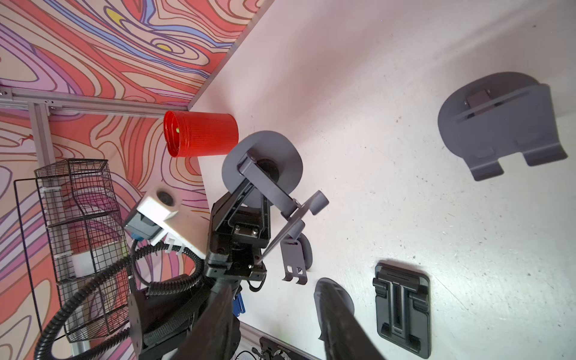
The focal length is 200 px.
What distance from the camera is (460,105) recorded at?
0.236 m

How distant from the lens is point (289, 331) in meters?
0.508

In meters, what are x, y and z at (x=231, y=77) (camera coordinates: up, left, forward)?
(0.257, 0.125, 0.545)

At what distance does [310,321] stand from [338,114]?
16.45 inches

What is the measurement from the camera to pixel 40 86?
528 millimetres

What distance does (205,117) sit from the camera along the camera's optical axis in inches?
19.37

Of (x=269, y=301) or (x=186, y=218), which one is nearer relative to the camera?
(x=186, y=218)

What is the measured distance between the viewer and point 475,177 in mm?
210

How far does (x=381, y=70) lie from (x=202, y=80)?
0.566 metres

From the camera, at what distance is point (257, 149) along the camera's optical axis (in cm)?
20.4

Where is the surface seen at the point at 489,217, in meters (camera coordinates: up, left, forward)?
(-0.041, -0.248, 0.237)

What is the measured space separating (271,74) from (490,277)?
1.538ft

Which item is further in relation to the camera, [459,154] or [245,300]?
[245,300]

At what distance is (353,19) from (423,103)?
0.539 ft

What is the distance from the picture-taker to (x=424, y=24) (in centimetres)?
25.5

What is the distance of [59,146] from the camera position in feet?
1.824

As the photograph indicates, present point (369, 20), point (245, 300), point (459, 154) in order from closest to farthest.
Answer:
1. point (459, 154)
2. point (369, 20)
3. point (245, 300)

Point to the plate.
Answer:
(288, 232)
